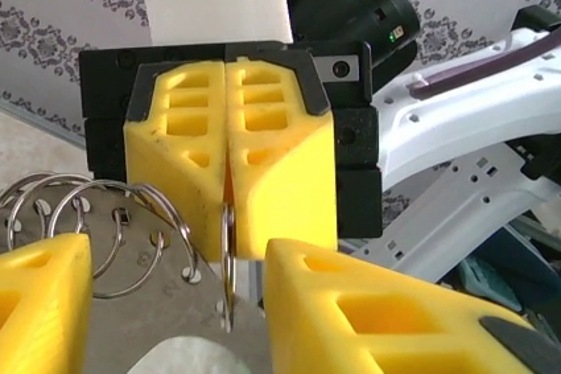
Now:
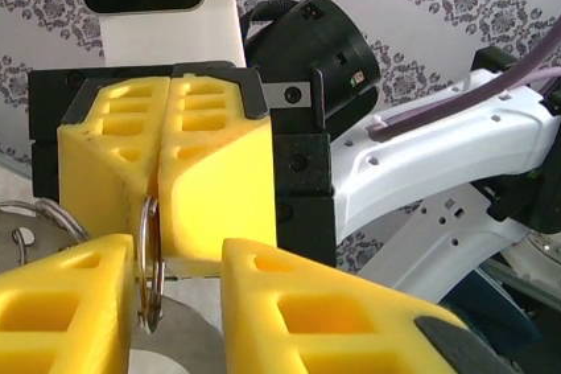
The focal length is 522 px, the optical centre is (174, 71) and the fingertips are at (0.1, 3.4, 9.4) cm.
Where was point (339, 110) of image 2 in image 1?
[378, 65]
